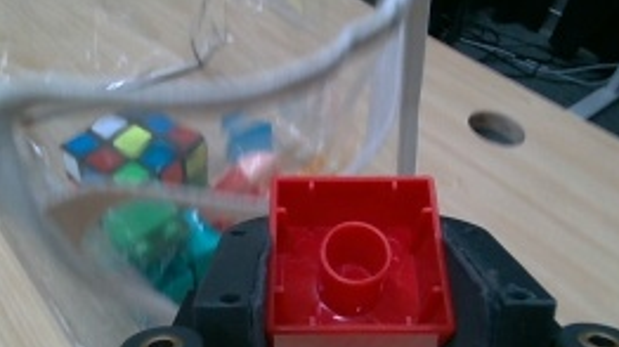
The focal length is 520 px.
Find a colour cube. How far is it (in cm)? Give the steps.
Position in the image: (138, 147)
Opposite edges: (62, 149), (206, 149)
Size in the image = 206 - 62 = 144 px
Real size: about 7.5 cm
Distance from the camera = focal length * real size / size in the image = 520 * 7.5 / 144 = 27.1 cm
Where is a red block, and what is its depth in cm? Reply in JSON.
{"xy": [360, 300], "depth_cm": 9.3}
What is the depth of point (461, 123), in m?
0.44
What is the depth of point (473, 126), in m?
0.45
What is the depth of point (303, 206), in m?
0.11
